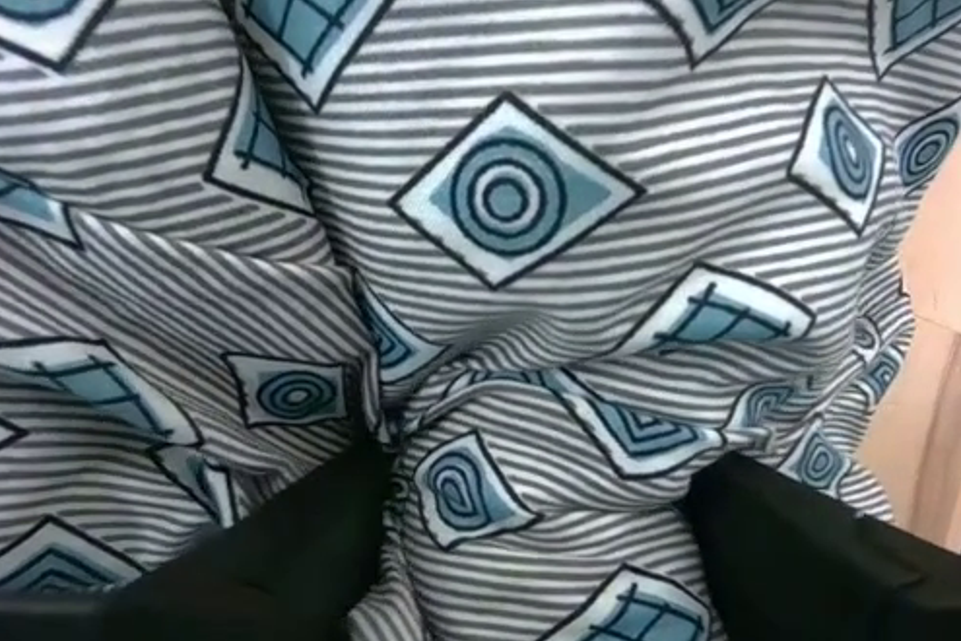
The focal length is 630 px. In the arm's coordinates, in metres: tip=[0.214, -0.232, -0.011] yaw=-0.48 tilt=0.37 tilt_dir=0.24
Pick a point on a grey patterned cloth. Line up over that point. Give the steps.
Grey patterned cloth: at (496, 245)
Where the gripper would land: (539, 457)
Offset right in the picture ≈ -0.018 m
Offset up in the picture ≈ 0.035 m
Picture right, in the arm's axes = (cos(yaw), sin(yaw)) = (cos(-0.48), sin(-0.48)) = (0.887, -0.462)
Picture up, in the arm's axes = (-sin(yaw), cos(yaw)) = (0.462, 0.887)
Move = offset right × picture right + offset up × picture up = -0.018 × (0.887, -0.462) + 0.035 × (0.462, 0.887) = (0.000, 0.039) m
Target = tip + move = (0.214, -0.232) + (0.000, 0.039) = (0.214, -0.193) m
Distance to move = √(0.000² + 0.039²) = 0.039 m
Lined up already (within 0.02 m)? 0.039 ≥ 0.02, so no
